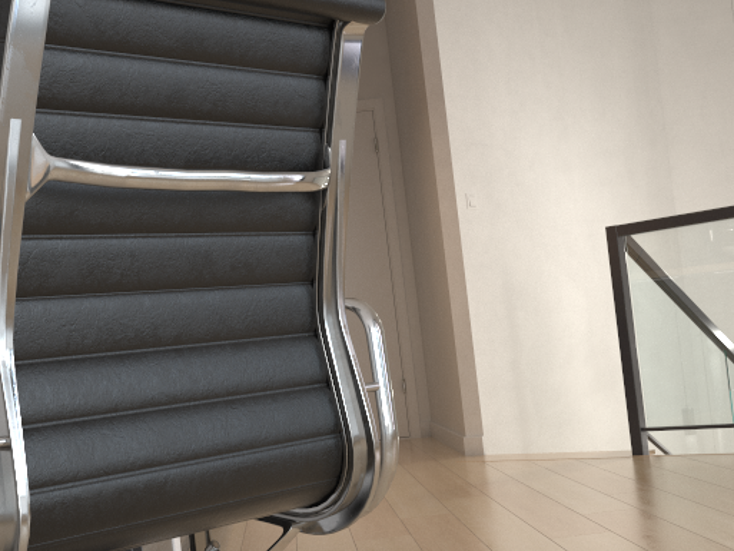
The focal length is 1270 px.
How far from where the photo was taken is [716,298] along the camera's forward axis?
5296mm

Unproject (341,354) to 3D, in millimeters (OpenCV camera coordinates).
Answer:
(-30, 90, 1452)

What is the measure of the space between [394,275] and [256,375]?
6551 mm

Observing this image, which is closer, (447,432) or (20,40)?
(20,40)

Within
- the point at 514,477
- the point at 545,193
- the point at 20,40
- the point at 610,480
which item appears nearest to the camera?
the point at 20,40

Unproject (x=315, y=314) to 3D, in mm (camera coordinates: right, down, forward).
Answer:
(-59, 44, 1454)

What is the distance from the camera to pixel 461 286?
20.9 feet

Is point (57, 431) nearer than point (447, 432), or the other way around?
point (57, 431)

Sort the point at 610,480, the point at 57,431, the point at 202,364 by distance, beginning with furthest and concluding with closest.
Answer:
1. the point at 610,480
2. the point at 202,364
3. the point at 57,431

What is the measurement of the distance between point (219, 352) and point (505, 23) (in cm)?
579

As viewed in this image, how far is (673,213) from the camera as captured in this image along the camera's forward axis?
8.03m

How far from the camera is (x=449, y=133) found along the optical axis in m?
6.39

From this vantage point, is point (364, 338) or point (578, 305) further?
point (364, 338)

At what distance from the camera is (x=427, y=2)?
644 centimetres

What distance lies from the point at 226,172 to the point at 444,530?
9.55 feet

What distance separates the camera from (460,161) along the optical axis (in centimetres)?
642

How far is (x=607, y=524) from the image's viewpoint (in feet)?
12.3

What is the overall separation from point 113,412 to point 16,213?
22 cm

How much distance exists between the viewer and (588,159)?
7355 millimetres

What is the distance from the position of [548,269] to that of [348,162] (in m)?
5.56

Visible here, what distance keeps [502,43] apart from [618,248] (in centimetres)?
174

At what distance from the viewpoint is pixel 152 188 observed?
118 centimetres

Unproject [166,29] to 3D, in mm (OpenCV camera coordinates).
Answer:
(-194, -238, 1227)
